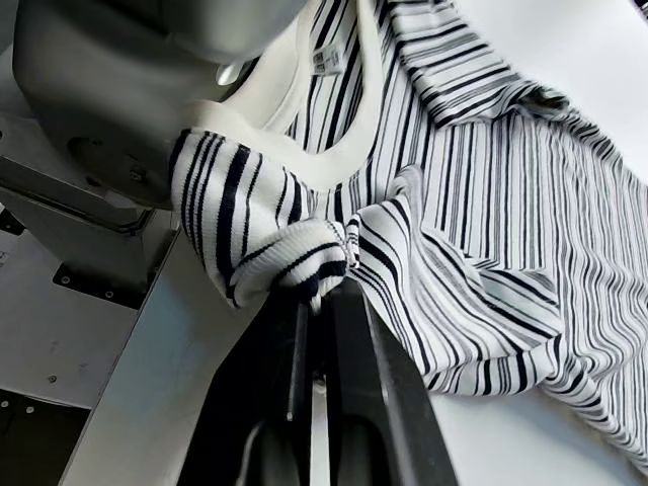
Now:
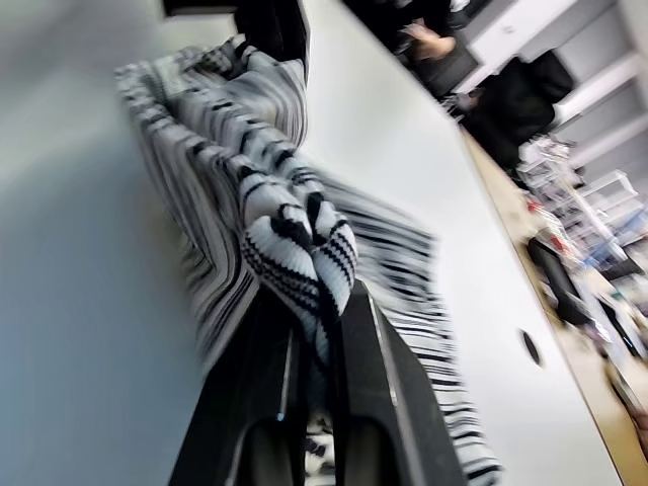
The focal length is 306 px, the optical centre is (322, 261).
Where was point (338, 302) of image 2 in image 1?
moved
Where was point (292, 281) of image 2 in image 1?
moved
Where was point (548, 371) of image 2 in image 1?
out of view
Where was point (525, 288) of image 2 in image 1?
out of view
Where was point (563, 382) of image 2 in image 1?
out of view
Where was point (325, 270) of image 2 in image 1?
moved
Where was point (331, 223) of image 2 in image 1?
moved
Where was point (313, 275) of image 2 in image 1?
moved
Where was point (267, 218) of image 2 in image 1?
moved
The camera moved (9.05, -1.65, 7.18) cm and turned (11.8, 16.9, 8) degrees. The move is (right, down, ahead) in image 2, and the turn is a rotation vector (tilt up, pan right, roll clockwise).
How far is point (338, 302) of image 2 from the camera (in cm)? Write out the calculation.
Same point in image 1: it moved, so can't triangulate
Estimated depth ~ 6.3 cm
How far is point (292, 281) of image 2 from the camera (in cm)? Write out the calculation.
Same point in image 1: it moved, so can't triangulate
Estimated depth ~ 6.2 cm
